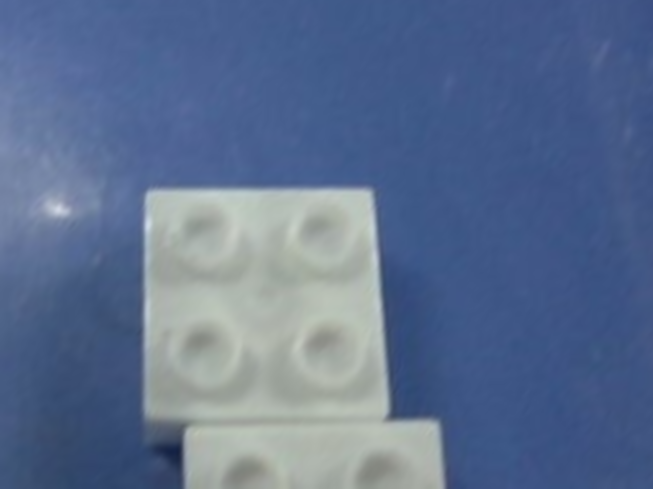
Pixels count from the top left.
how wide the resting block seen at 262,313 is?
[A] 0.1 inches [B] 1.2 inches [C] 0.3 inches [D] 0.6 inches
B

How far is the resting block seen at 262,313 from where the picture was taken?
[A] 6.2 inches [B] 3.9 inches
A

